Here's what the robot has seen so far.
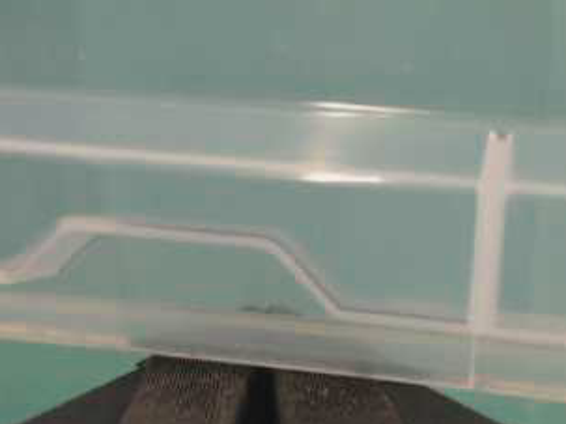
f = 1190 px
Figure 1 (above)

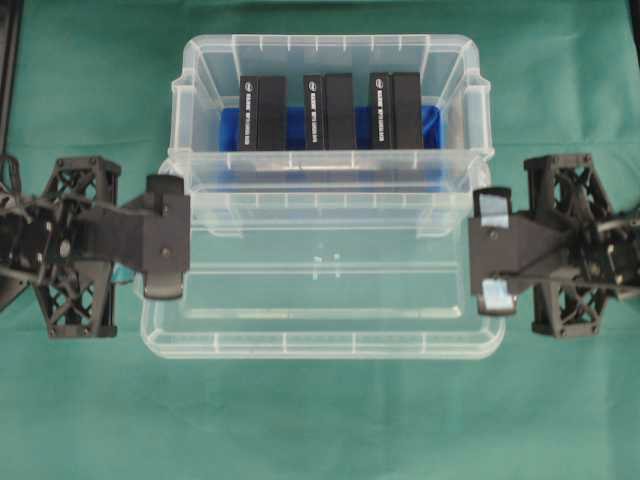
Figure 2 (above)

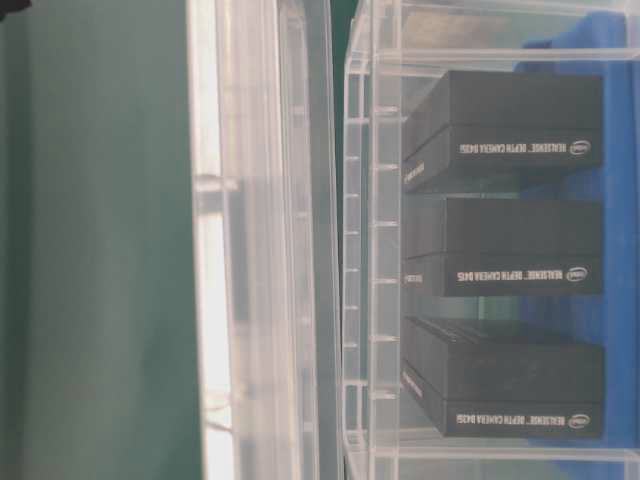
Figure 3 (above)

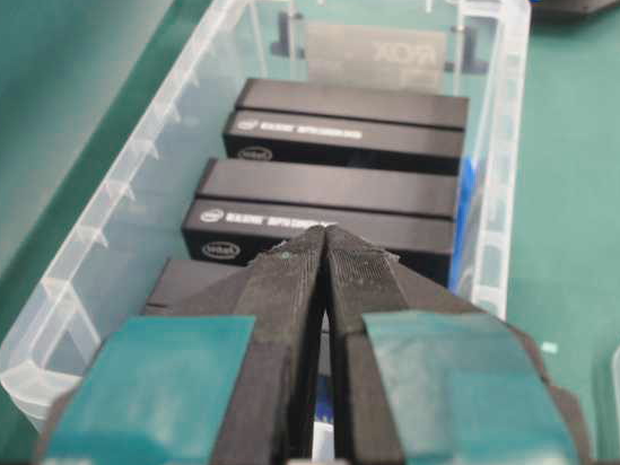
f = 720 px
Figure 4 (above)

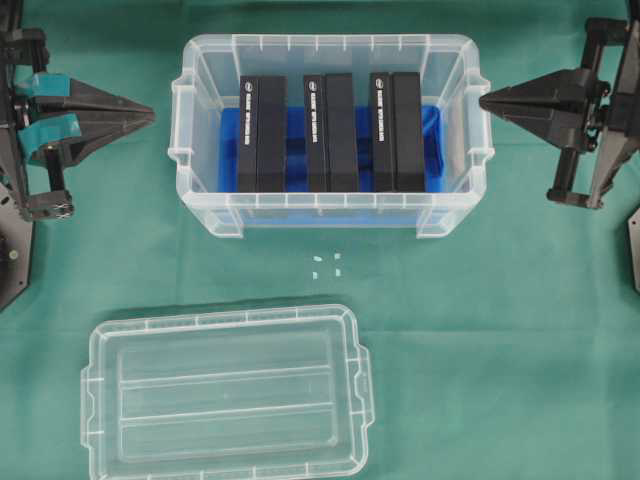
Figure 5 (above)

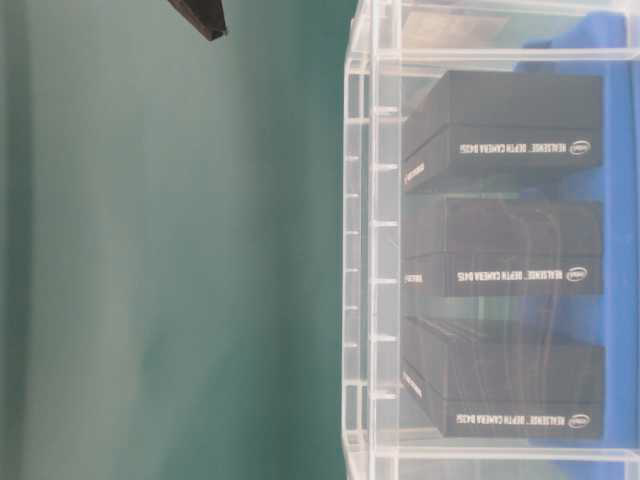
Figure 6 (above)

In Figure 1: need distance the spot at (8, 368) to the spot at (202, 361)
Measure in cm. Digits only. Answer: 23.4
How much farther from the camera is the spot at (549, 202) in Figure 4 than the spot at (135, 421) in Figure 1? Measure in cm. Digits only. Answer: 42.1
